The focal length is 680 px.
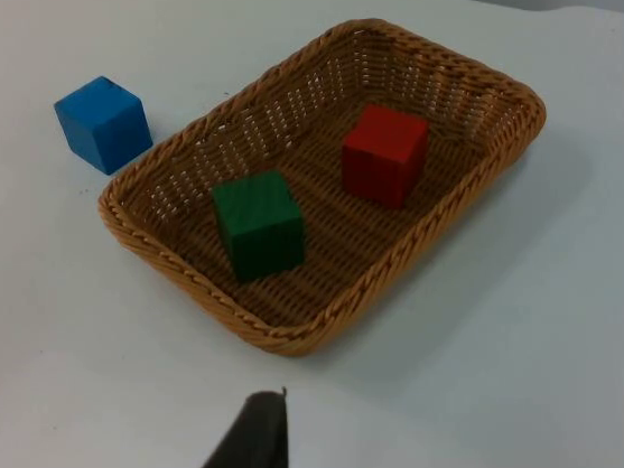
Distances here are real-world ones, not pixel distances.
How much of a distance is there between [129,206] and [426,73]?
26.1 cm

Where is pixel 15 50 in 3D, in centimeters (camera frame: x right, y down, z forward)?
(-29.2, -18.0, 68.5)

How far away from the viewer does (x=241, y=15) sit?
2.350 feet

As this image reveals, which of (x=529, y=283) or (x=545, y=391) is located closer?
(x=545, y=391)

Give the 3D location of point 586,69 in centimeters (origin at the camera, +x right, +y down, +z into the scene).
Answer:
(25.3, -15.1, 63.8)

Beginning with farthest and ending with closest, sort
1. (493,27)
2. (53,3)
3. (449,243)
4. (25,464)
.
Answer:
(53,3), (493,27), (449,243), (25,464)

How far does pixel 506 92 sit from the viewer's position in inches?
20.47

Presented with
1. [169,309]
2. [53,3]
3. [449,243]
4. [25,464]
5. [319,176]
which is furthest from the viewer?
[53,3]

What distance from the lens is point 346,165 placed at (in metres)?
0.503

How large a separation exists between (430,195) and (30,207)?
31.2 cm

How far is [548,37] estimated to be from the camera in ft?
2.209

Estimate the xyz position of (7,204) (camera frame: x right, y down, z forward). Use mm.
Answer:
(-241, -23, 546)

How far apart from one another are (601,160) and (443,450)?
290 millimetres

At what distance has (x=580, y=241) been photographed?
19.78 inches

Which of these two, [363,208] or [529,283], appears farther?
[363,208]

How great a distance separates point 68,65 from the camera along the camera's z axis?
66.6 centimetres

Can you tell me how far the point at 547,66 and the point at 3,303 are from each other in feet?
1.658

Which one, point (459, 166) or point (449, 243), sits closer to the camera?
point (449, 243)

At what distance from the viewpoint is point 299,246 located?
46.6 centimetres

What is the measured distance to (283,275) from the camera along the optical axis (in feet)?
1.562

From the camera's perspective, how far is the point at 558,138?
22.69 inches

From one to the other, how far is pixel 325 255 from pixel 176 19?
0.359m

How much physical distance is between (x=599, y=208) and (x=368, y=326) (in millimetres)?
209
